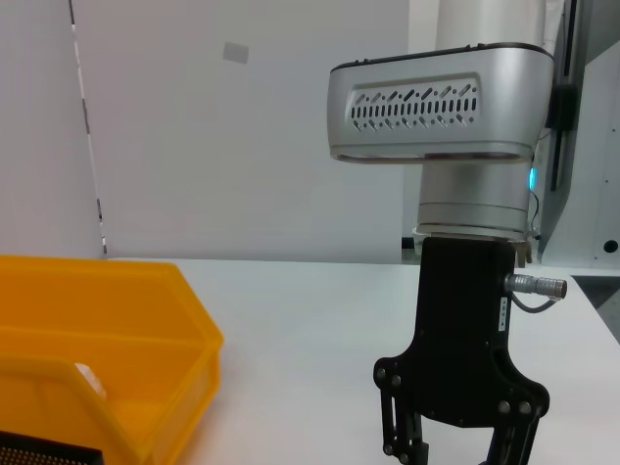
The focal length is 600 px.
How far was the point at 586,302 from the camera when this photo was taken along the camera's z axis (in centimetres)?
63.9

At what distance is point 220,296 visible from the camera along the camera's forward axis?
0.67m

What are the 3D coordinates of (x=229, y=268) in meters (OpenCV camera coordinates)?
(-0.102, 0.046, 0.754)

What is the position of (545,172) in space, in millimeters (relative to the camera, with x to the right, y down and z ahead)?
(750, -191, 1930)

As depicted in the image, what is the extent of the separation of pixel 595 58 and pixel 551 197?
43.7cm

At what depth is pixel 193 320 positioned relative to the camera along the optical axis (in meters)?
0.45

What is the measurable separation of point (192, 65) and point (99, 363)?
15.54 inches

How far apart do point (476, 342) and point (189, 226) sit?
22.38 inches

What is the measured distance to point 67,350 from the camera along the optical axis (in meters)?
0.47

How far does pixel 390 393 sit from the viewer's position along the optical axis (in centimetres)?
30.6

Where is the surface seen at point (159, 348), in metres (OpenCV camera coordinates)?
(-0.115, 0.089, 0.457)

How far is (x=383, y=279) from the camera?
2.320 ft

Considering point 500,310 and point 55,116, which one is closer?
point 500,310

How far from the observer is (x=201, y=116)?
739 millimetres

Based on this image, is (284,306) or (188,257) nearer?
(284,306)

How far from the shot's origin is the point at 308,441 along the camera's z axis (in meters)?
0.43

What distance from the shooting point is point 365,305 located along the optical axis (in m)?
0.64

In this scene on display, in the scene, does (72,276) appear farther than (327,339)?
No

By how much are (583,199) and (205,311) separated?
1.78 meters

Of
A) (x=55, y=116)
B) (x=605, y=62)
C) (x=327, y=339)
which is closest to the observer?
(x=327, y=339)

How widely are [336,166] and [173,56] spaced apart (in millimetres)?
237

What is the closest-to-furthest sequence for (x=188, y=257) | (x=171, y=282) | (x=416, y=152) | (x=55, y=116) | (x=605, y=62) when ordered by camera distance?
(x=416, y=152), (x=171, y=282), (x=55, y=116), (x=188, y=257), (x=605, y=62)

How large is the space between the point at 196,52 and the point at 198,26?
0.094ft
